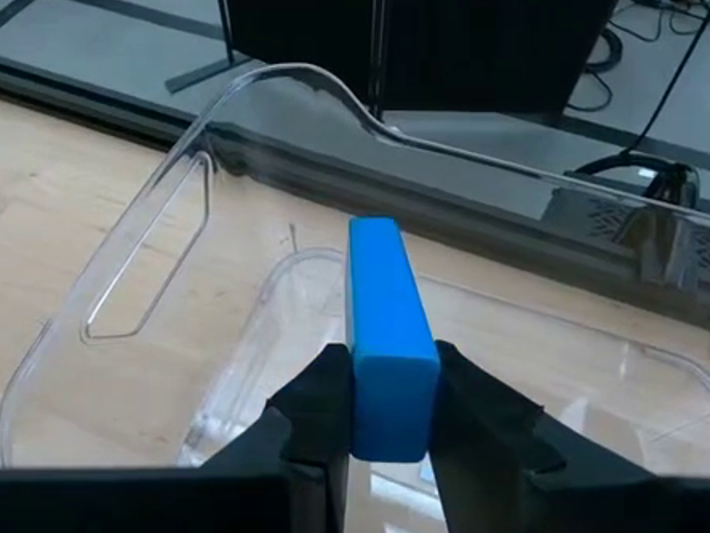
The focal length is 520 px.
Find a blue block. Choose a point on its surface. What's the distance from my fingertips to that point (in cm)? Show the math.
Where the fingertips would meet: at (396, 360), depth: about 10.9 cm
Blue block: at (397, 365), depth: about 9.3 cm
Ahead = object depth - fingertip depth = 9.3 - 10.9 = -1.6 cm
Right of the fingertips: about -0.1 cm
Down from the fingertips: about -0.2 cm
Straight-line distance = sqrt(ahead^2 + right^2 + down^2) = sqrt((-1.6)^2 + (-0.1)^2 + (-0.2)^2) = 1.6 cm
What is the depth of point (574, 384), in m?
0.242
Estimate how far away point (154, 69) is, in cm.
163.0
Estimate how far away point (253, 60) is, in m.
1.620
